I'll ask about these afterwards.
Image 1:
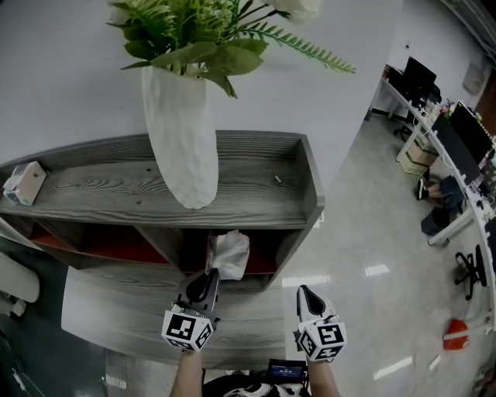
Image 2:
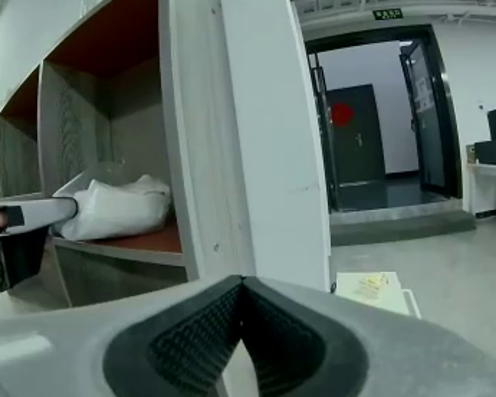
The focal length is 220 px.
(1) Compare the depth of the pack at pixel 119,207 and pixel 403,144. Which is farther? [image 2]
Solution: pixel 403,144
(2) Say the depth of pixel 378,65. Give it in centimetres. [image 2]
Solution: 282
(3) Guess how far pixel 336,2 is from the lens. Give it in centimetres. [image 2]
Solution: 183
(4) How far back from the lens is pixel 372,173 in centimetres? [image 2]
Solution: 331
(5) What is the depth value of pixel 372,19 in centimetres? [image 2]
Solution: 190
